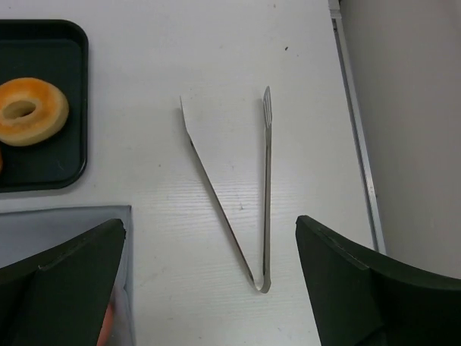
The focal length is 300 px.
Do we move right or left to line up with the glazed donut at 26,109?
left
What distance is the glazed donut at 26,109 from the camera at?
37.5 cm
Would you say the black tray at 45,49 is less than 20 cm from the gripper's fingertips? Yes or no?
no
